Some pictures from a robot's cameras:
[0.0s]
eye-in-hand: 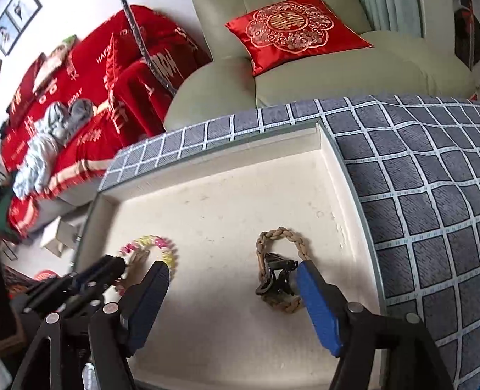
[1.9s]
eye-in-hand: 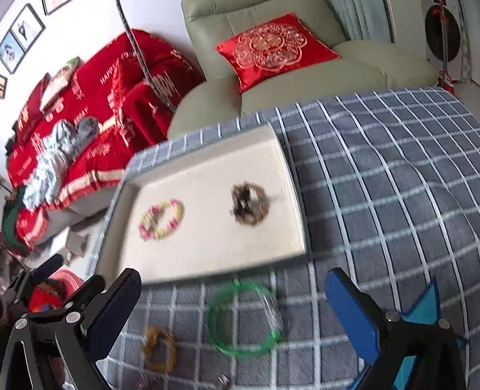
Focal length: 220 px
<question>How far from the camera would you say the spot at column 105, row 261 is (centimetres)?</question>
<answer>28.1 cm</answer>
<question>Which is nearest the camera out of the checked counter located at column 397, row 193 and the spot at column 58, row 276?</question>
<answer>The checked counter located at column 397, row 193</answer>
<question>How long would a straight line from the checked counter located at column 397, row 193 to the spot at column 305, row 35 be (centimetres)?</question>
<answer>83.3 cm</answer>
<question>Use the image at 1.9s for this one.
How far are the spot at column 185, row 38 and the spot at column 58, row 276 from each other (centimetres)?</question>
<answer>162.6 cm</answer>
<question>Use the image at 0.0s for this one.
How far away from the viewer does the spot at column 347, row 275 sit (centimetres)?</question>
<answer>13.4 cm</answer>
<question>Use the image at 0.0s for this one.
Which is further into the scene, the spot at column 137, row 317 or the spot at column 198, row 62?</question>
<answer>The spot at column 198, row 62</answer>
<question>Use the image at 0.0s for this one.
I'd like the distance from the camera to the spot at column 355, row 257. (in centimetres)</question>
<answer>13.9 cm</answer>
